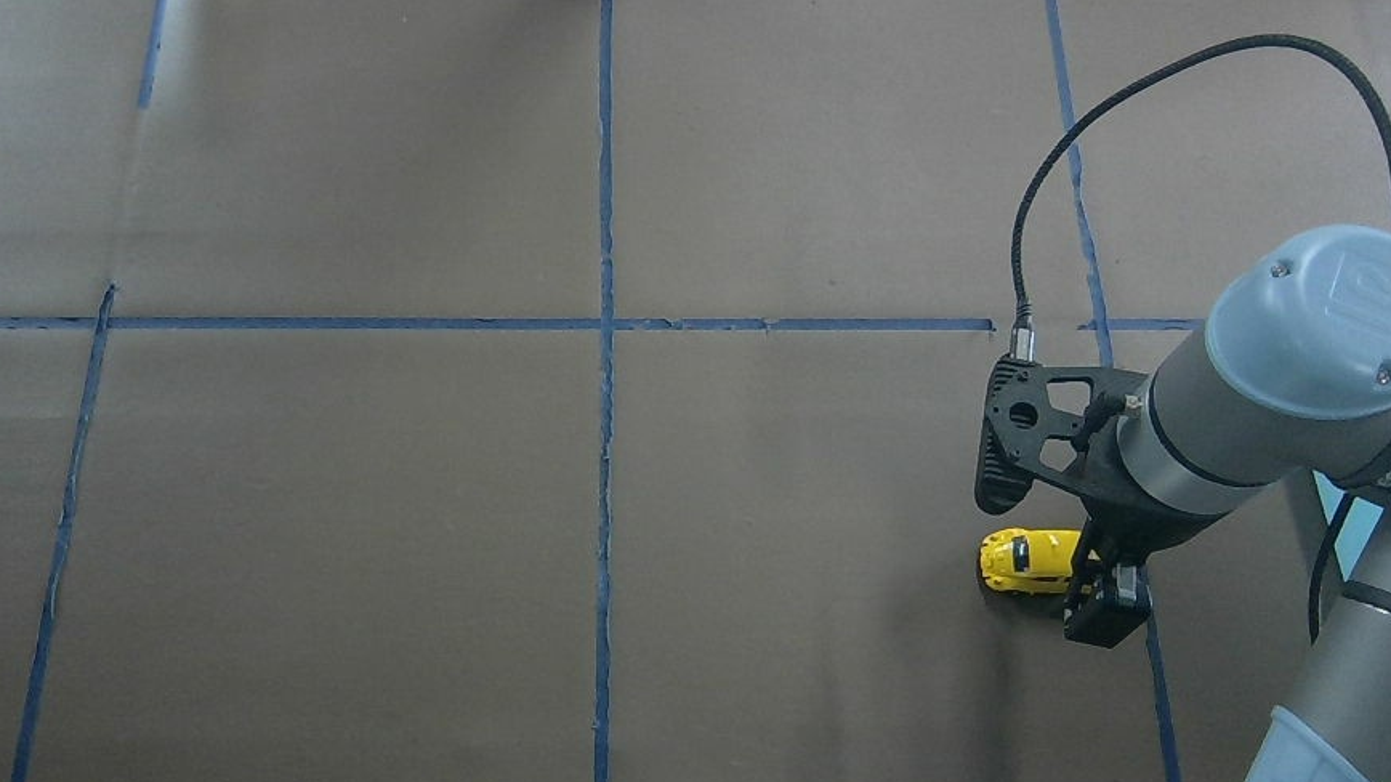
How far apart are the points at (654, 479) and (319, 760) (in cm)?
31.3
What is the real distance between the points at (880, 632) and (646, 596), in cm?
17.2
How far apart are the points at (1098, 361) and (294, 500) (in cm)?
63.7
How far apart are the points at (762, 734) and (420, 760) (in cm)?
23.9
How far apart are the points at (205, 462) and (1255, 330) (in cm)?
70.7
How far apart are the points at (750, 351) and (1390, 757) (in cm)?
53.5
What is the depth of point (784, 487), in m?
0.854
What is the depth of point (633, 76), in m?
0.983
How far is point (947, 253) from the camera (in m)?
0.927
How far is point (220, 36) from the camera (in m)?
0.987
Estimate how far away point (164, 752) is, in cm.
77.9
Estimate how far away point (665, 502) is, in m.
0.849
